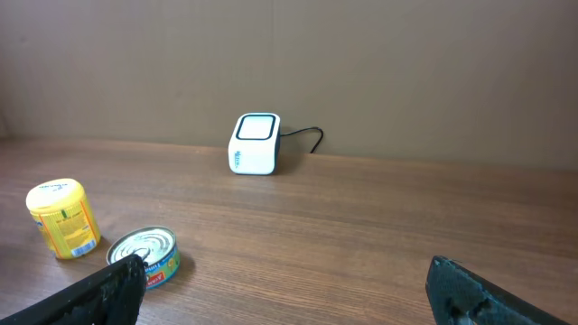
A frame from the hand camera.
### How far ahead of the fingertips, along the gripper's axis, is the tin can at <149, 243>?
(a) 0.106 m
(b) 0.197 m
b

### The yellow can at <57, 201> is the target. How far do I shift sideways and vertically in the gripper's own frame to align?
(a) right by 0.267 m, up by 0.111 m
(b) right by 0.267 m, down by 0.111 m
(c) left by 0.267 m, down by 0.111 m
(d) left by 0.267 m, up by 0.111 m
c

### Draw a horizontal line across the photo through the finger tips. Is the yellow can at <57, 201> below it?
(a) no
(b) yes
a

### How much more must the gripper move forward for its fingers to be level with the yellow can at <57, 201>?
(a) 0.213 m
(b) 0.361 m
a

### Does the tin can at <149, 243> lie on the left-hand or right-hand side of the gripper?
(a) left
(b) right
a

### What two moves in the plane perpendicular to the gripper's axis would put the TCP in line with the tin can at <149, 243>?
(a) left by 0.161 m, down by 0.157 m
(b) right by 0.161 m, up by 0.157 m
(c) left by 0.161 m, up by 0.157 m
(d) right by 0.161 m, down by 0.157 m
a

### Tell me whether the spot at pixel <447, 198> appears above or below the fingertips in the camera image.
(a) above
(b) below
a

